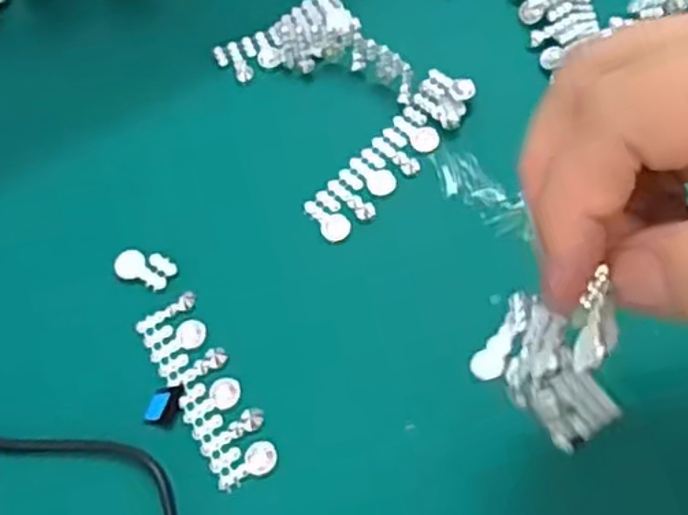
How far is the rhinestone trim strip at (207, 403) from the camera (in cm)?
27.2
